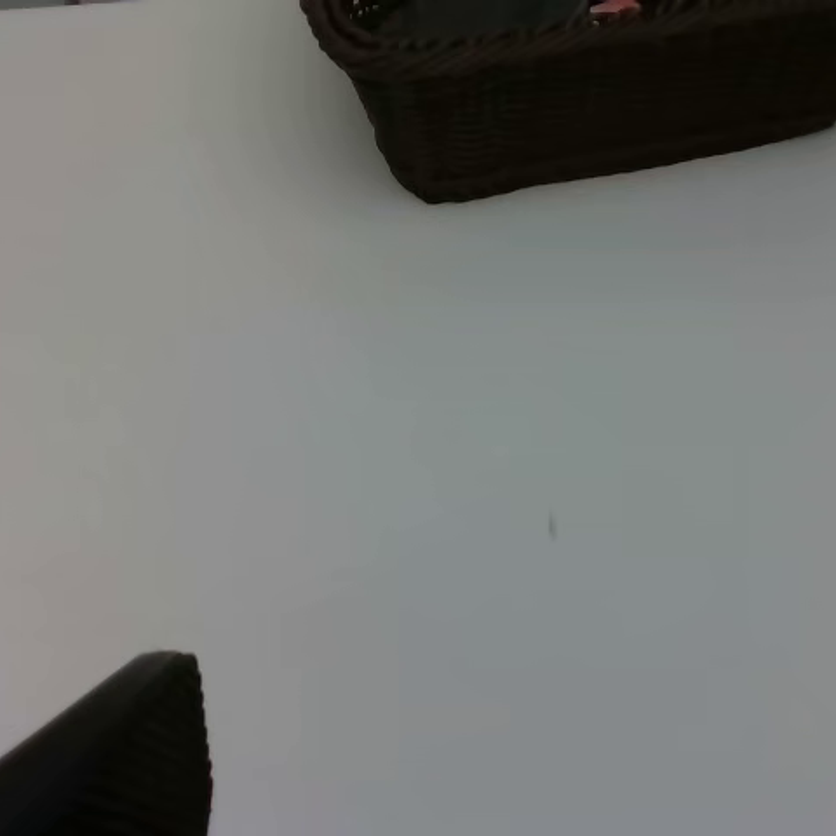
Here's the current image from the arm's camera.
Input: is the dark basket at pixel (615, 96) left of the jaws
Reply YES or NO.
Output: NO.
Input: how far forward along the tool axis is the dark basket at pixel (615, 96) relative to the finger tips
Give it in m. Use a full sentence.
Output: In the pointing direction, the distance still to close between the jaws and the dark basket at pixel (615, 96) is 0.392 m.
